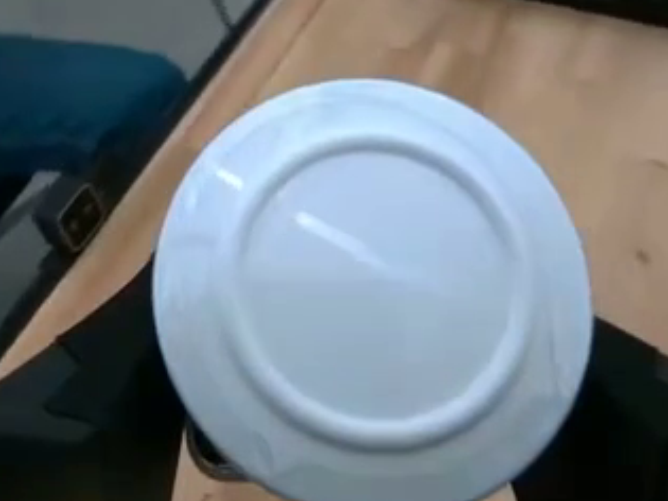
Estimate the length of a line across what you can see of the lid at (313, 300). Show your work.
Physical size ≈ 4.3 cm
Edges: (155, 300), (588, 300)
Size in the image = 588 − 155 = 433 px
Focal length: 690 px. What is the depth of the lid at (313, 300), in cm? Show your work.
Depth = focal length × physical size / size in the image = 690 × 4.3 / 433 = 6.9 cm
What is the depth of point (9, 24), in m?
2.014
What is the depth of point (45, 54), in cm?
76.7
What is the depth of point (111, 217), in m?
0.584
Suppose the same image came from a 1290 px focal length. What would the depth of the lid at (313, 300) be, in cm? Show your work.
Depth = focal length × physical size / size in the image = 1290 × 4.3 / 433 = 12.8 cm
